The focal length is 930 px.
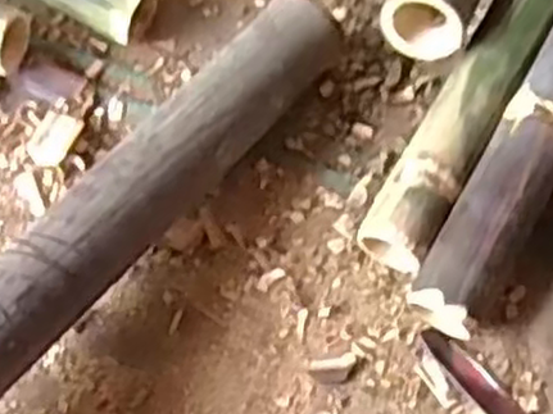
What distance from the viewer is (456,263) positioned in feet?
2.37

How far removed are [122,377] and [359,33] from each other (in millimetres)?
399

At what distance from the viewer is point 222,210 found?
0.81 metres

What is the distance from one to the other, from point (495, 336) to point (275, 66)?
29.1cm

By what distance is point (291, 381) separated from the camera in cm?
74.5

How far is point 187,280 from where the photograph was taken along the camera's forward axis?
0.78 meters

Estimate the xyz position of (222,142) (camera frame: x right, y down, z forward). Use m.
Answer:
(-0.044, -0.051, 0.758)

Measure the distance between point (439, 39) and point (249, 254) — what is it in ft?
0.79

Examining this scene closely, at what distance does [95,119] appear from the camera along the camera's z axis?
0.84 meters

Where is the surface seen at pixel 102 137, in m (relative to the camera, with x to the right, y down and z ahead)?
(-0.155, -0.060, 0.832)

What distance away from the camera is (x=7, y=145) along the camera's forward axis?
0.82 meters

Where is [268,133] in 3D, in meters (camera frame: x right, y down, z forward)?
(-0.007, -0.064, 0.839)

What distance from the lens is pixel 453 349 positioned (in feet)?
2.50

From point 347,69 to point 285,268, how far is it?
21.9 cm

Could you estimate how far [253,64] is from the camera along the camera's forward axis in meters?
0.79

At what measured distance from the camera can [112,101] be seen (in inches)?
33.54

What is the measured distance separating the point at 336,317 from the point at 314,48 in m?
0.23
